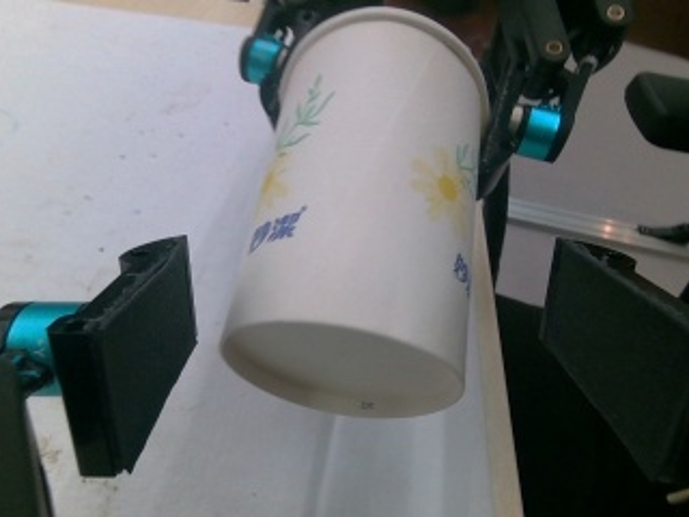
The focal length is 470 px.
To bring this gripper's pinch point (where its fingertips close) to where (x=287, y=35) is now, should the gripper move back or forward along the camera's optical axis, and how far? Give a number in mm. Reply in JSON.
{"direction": "forward", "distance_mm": 46}

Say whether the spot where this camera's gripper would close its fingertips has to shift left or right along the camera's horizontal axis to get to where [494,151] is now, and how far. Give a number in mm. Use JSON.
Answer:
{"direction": "right", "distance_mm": 39}

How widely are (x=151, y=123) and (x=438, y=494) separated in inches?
11.43

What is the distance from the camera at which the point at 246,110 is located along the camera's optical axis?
13.70 inches

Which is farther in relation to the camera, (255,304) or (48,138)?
(48,138)

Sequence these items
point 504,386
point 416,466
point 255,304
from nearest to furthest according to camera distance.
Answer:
1. point 255,304
2. point 416,466
3. point 504,386

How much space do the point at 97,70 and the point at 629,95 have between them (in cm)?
40.0

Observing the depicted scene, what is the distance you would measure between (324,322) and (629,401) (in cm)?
5.5

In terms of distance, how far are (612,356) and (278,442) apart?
138mm

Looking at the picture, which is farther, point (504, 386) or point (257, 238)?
point (504, 386)

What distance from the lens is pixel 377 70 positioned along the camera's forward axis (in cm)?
10.9

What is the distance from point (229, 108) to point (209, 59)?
86 mm

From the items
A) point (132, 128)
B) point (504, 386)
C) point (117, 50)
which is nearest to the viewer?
point (504, 386)

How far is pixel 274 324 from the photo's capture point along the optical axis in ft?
0.322

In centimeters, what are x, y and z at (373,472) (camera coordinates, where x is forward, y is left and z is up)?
(18.1, -1.1, -8.3)

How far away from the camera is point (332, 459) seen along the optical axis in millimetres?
183

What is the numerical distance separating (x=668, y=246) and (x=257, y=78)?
1282 millimetres

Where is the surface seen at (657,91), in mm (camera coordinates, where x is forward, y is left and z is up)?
(315, -208, 111)

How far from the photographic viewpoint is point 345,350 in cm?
10.2

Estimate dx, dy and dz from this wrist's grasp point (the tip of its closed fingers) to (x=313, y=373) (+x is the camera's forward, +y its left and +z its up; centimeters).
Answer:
(0.2, 1.4, -2.2)

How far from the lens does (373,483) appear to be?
0.179m

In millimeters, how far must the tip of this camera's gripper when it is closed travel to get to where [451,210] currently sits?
27

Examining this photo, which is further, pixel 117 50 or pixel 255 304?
pixel 117 50

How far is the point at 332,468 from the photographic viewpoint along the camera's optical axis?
0.592 ft

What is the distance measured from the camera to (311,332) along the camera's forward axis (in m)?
0.099

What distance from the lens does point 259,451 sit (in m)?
0.181

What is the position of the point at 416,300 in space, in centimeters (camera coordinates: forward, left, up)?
(10.1, -1.5, -0.9)
